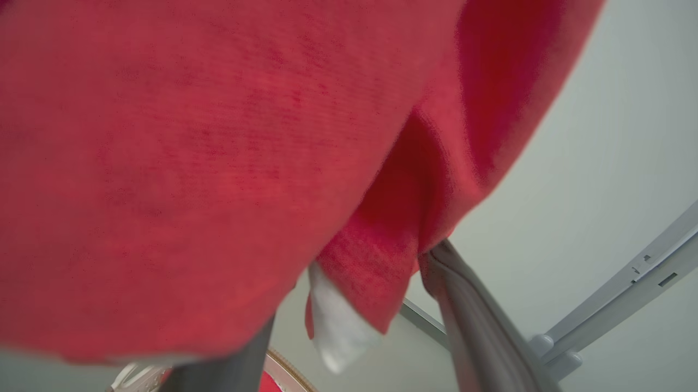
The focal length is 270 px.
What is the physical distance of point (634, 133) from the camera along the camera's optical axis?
1.431 feet

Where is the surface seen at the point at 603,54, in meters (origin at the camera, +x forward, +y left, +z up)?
(0.424, -0.426, 0.271)

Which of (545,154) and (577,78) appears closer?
(577,78)

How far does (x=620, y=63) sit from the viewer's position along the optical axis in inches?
16.40

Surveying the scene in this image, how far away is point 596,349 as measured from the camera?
563 mm

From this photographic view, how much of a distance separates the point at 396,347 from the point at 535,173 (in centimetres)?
54.1

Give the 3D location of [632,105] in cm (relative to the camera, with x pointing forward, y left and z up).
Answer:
(42.6, -47.8, 18.7)

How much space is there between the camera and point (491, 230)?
0.606 m

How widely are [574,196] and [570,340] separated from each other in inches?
13.25

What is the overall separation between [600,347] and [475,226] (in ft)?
1.234

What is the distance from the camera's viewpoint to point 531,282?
1.948ft

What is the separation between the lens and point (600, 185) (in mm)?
484

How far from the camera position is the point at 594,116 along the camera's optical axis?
0.458 metres

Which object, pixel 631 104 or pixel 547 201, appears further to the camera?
pixel 547 201

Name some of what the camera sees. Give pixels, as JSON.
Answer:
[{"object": "red cloth", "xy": [218, 163]}]

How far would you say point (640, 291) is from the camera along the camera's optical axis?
49.7cm

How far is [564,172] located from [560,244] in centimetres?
15.2

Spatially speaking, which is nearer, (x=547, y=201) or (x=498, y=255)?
(x=547, y=201)
